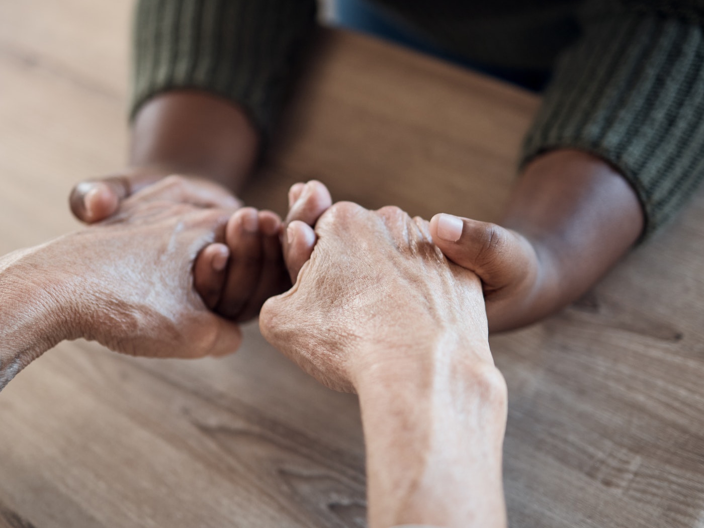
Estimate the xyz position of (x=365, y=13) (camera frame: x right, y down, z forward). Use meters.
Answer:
(0.02, -0.36, 1.00)

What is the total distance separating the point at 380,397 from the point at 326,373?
7 centimetres

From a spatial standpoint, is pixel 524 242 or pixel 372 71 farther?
pixel 372 71

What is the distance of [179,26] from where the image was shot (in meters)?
0.69

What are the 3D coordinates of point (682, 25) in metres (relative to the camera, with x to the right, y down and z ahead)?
(0.27, -0.20, 0.59)

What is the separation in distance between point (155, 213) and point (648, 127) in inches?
16.1

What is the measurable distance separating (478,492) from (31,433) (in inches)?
13.8

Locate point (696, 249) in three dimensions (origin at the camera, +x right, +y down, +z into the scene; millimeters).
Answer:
(295, -12, 610)

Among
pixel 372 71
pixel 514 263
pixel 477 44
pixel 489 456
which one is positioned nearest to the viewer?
pixel 489 456

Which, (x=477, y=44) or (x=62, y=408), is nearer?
(x=62, y=408)

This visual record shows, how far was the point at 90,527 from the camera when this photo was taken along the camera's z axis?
462mm

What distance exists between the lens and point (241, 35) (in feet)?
2.26

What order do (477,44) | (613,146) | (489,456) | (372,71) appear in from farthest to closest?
1. (477,44)
2. (372,71)
3. (613,146)
4. (489,456)

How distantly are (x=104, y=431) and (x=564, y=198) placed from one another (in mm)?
404

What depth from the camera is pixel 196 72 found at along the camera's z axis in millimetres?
662

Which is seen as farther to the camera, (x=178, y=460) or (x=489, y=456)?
(x=178, y=460)

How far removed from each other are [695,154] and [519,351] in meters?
0.22

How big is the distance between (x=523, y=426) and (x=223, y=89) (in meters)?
0.41

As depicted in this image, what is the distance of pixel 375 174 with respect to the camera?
677 mm

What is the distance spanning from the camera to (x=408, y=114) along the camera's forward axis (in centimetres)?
71

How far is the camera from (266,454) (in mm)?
503

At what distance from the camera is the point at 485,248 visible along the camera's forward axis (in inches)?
17.5

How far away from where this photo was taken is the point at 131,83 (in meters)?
0.70
